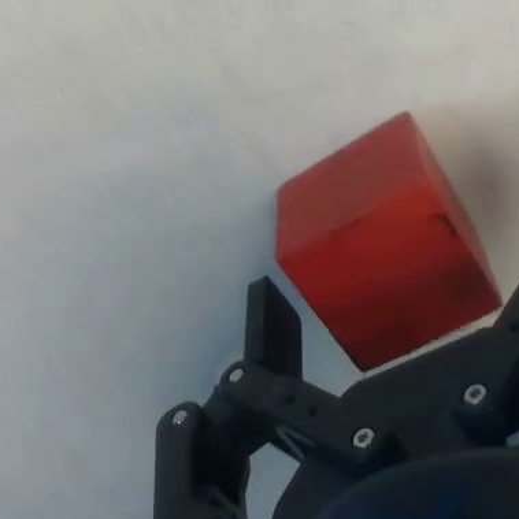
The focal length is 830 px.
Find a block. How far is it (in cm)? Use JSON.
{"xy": [378, 245], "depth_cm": 23.0}
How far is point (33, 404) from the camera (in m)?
0.326
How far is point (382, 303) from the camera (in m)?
0.241
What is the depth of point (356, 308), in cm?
24.2
